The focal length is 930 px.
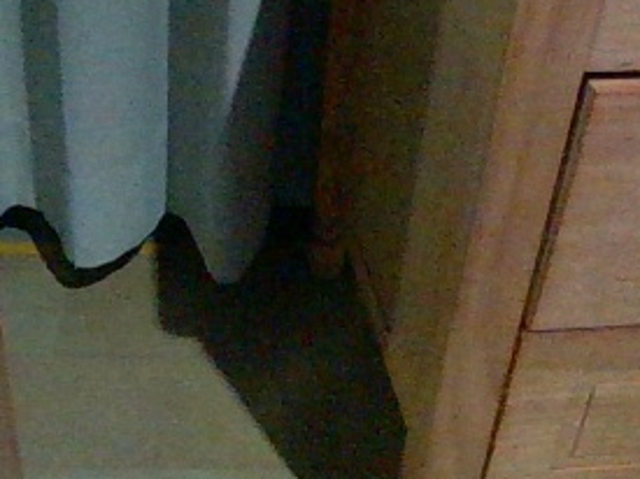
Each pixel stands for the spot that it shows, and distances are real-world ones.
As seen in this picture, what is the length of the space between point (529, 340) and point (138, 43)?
1.435 ft

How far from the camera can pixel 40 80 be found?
814 millimetres

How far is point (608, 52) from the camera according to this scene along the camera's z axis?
403 millimetres

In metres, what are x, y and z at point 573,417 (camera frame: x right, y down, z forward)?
(0.143, 0.100, 0.553)

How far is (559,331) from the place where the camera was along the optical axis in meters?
0.505

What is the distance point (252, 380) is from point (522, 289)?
41.3cm

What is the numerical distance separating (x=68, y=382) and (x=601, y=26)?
1.903ft

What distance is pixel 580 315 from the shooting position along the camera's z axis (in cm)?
50.0

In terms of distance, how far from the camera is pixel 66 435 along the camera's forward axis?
0.760m

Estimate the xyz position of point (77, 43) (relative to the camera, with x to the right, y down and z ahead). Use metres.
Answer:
(-0.205, -0.166, 0.762)

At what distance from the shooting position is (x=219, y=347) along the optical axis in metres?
0.876

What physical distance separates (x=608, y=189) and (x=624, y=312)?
0.084 meters

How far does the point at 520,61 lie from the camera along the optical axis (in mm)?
396

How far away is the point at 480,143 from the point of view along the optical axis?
1.410 feet

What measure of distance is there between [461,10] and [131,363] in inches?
20.23

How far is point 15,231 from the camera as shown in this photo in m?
0.969

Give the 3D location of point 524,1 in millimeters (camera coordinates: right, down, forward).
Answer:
(82, -97, 379)

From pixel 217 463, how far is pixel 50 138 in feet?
1.095
